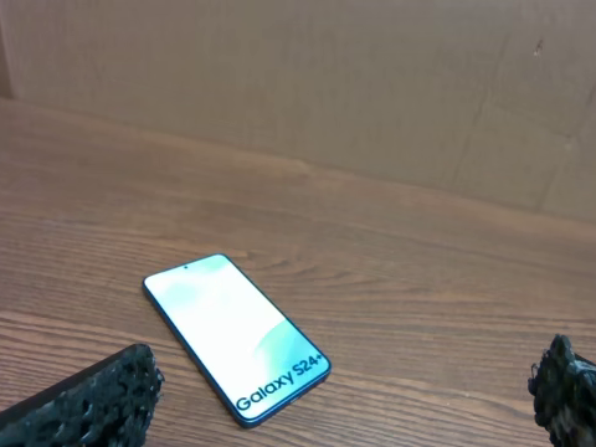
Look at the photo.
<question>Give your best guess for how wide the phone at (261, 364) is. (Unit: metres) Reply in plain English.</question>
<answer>The phone at (261, 364) is roughly 0.07 metres across.</answer>
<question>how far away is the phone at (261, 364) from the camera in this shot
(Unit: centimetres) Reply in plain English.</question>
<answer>The phone at (261, 364) has a depth from the camera of 28 centimetres.</answer>
